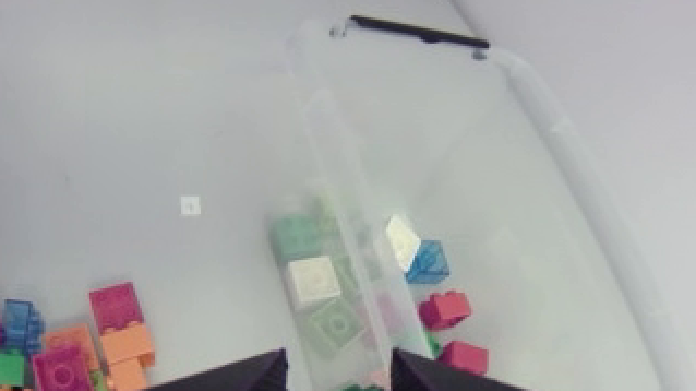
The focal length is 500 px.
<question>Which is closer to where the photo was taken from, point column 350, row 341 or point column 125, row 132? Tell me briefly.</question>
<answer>point column 350, row 341</answer>
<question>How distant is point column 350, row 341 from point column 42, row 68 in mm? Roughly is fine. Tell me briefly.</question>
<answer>About 396 millimeters apart.</answer>
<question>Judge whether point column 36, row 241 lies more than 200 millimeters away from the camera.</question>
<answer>Yes.</answer>
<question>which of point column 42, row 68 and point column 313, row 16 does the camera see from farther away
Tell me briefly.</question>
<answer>That's point column 313, row 16.</answer>
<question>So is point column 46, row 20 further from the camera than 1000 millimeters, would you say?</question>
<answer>No.</answer>
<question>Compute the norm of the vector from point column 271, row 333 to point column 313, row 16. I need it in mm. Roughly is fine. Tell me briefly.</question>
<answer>It comes to 428 millimeters.</answer>
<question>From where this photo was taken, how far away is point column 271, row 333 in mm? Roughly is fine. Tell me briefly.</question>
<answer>It's 339 millimeters away.</answer>
